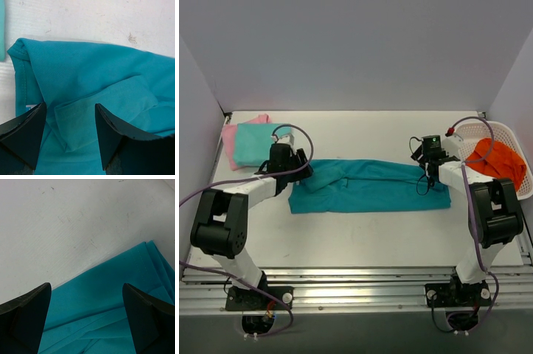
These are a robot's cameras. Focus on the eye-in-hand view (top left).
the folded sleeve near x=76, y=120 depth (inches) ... 6.9
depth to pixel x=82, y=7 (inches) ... 7.9
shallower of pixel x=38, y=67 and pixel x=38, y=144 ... pixel x=38, y=144
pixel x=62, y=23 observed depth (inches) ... 7.4
